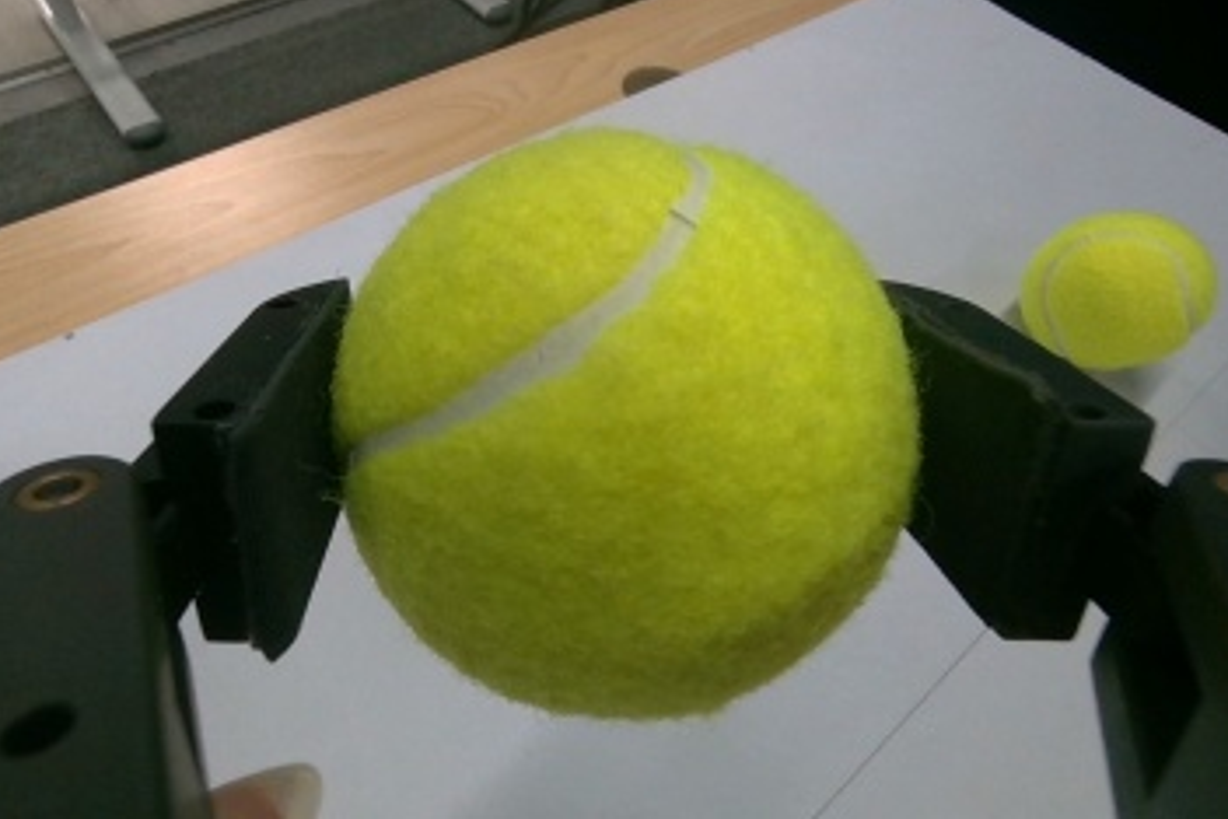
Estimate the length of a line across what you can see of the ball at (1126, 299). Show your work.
Actual size ≈ 6.5 cm
Edge pixels: (1059, 231), (1177, 350)
Size in the image = √((1177 - 1059)² + (350 - 231)²) = 168 px
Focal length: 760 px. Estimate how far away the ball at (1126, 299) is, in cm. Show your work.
Distance = focal length × actual size / size in the image = 760 × 6.5 / 168 = 29.4 cm
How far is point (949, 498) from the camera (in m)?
0.092
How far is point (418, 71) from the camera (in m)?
1.615
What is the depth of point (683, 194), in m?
0.079
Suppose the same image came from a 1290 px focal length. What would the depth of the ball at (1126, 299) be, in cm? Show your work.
Distance = focal length × actual size / size in the image = 1290 × 6.5 / 168 = 49.9 cm
